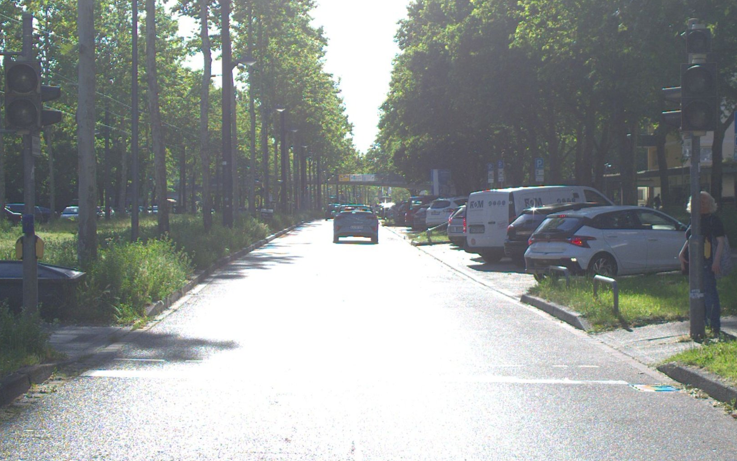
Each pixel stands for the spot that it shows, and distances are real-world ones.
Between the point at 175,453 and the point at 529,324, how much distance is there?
11120 millimetres

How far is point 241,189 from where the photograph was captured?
52292mm

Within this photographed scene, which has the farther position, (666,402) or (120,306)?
(120,306)

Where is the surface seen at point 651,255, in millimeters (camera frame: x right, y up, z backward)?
(5236, -463, -28733)

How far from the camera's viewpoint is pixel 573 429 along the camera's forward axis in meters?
10.8

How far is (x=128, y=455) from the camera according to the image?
9363 millimetres

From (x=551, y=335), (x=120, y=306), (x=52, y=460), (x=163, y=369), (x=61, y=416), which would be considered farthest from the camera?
(x=120, y=306)

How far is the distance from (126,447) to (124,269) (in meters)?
11.1

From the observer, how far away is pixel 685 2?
38.2 meters

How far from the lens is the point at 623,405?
39.7 feet

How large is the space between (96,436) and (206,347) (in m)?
6.04

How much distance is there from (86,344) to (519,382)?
16.6ft

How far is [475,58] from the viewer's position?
72784 mm

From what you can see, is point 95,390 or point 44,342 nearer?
point 95,390

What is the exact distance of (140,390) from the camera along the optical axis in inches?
494

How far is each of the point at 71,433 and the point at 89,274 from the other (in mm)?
9414

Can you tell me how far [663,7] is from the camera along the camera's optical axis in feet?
119

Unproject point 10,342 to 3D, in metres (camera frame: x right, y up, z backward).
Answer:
(-3.26, -1.01, -14.12)

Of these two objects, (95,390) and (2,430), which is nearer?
(2,430)

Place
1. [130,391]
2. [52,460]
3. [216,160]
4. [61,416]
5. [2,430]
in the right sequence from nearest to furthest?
[52,460], [2,430], [61,416], [130,391], [216,160]

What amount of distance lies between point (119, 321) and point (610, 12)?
97.7 feet

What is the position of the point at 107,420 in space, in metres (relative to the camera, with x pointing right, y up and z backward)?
(-1.81, -1.30, -10.74)

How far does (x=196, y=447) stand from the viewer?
9857 millimetres
